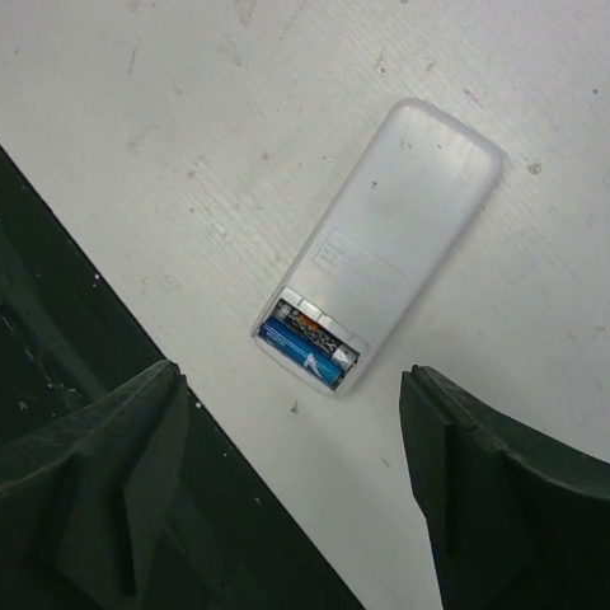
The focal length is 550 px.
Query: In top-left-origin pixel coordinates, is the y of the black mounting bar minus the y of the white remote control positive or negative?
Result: positive
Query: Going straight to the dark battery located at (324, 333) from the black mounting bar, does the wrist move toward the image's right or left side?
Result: right
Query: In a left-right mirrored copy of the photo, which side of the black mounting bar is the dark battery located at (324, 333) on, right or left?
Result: left
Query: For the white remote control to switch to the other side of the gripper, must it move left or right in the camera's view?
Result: left
